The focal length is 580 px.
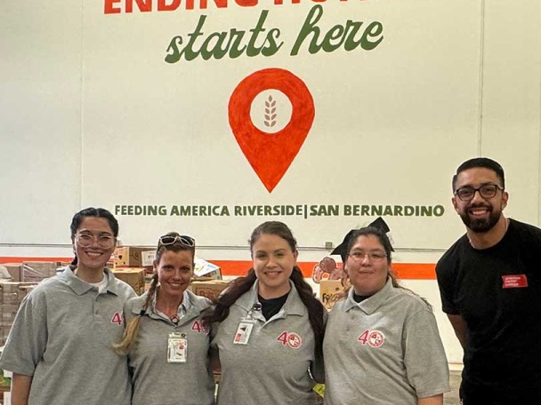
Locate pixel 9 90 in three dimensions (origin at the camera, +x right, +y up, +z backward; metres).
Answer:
(-3.48, 1.50, -8.02)

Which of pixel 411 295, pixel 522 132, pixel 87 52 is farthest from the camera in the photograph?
pixel 87 52

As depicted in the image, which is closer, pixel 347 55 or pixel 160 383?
pixel 160 383

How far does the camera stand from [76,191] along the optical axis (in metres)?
7.76

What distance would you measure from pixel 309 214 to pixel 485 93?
2.48 metres

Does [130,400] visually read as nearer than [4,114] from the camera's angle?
Yes

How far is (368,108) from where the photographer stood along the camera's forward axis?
693 cm

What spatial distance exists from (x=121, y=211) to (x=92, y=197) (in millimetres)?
442

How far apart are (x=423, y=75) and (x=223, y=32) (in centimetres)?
252

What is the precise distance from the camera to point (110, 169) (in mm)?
7646

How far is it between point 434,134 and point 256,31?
2.53 meters

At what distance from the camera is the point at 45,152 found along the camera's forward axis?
787cm

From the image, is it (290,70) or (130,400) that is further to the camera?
(290,70)

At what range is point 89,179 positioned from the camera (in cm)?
772

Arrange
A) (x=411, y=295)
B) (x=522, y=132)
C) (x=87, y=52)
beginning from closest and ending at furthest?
(x=411, y=295) < (x=522, y=132) < (x=87, y=52)

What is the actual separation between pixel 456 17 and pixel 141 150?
4.16m

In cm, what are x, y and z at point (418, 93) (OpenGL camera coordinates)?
(175, 128, -681)

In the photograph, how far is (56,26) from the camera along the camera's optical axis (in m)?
7.90

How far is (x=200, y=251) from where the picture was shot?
7.29m

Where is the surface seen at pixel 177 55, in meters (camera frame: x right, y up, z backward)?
(-1.17, 1.86, -7.52)

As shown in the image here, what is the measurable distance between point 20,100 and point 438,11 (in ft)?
18.0

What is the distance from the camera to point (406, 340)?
68.7 inches

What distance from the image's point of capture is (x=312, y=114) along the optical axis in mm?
7061
